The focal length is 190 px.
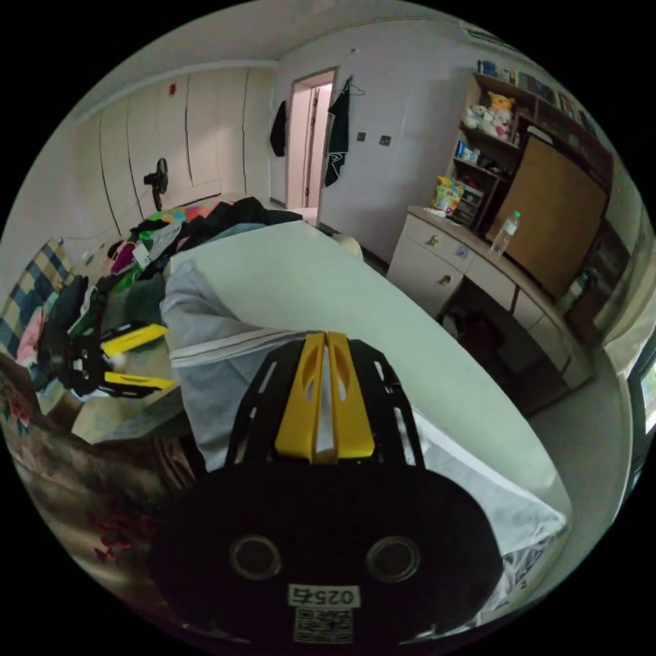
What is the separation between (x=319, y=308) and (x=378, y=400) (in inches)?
10.73

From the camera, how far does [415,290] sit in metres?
1.072

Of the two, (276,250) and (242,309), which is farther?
(276,250)

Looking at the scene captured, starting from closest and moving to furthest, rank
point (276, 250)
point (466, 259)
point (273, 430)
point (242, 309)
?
point (273, 430) < point (242, 309) < point (276, 250) < point (466, 259)

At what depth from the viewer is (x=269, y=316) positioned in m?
0.311

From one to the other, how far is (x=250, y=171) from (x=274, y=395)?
3.666m

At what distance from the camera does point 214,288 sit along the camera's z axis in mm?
338

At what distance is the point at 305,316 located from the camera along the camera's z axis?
1.051 ft

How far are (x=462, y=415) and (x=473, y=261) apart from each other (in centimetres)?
81.9

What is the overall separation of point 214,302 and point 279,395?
1.042 ft

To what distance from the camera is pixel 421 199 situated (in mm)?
1139

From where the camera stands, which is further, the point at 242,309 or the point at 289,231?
the point at 289,231

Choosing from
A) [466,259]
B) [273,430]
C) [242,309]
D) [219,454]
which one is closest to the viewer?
[273,430]

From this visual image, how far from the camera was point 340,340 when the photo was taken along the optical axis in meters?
0.110

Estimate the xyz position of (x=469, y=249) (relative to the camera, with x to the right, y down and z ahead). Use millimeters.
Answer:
(657, -402, 700)

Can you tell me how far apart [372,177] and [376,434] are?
196.2 cm

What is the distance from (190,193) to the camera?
1971mm

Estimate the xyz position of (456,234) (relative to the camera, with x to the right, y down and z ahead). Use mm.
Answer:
(610, -478, 718)

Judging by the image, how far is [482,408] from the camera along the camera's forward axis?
0.808ft

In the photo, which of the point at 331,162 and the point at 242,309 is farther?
the point at 331,162

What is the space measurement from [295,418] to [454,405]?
0.945 feet

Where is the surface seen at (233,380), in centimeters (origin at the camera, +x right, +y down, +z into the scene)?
(-13.1, 6.2, 23.9)

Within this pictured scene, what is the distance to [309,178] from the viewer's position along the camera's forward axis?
223.5 centimetres
